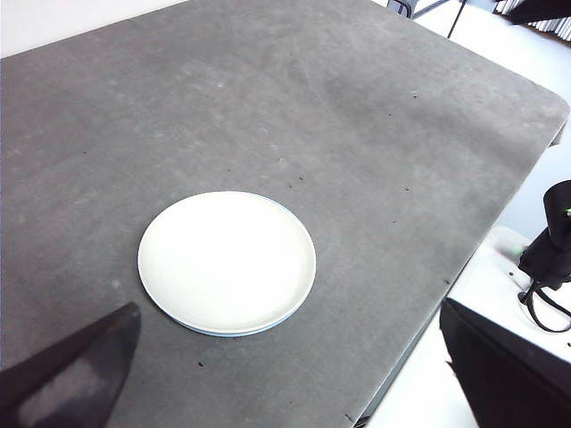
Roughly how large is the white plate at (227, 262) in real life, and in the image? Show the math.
Real size ≈ 20.9 cm
Opposite edges: (137, 263), (316, 263)
Size in the image = 316 - 137 = 179 px
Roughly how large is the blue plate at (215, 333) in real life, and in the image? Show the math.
Real size ≈ 20.9 cm
Opposite edges: (137, 263), (316, 263)
Size in the image = 316 - 137 = 179 px
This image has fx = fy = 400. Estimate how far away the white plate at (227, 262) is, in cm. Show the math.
Distance from the camera = focal length × real size / size in the image = 400 × 20.9 / 179 = 46.7 cm
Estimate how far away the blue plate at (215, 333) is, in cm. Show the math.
Distance from the camera = focal length × real size / size in the image = 400 × 20.9 / 179 = 46.7 cm
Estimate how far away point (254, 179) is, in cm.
59.4
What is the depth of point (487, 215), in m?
0.619
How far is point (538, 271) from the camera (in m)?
0.530
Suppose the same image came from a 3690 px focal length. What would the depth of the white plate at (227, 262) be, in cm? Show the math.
Distance from the camera = focal length × real size / size in the image = 3690 × 20.9 / 179 = 430.8 cm
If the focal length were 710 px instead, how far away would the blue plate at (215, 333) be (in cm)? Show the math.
Distance from the camera = focal length × real size / size in the image = 710 × 20.9 / 179 = 82.9 cm
